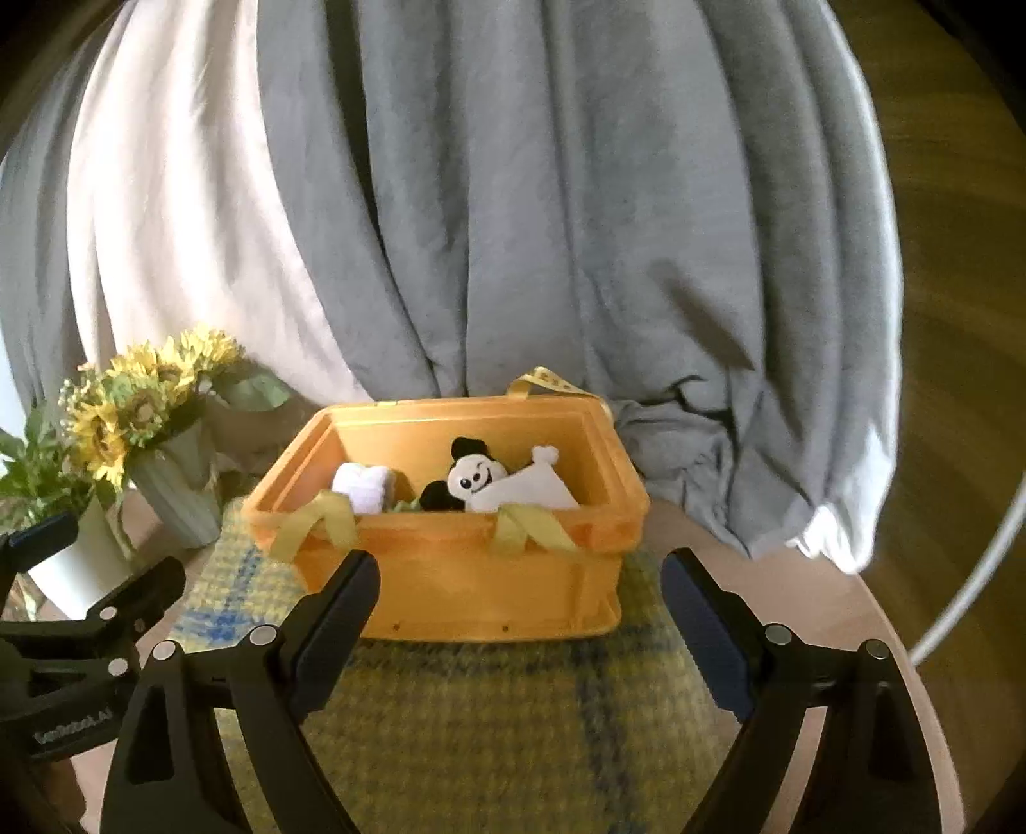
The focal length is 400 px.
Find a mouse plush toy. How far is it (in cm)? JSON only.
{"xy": [475, 470], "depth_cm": 36.5}
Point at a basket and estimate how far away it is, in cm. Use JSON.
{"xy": [447, 586], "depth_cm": 27.6}
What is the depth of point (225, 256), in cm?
35.5
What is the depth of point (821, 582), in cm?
32.6
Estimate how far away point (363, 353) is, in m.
0.438
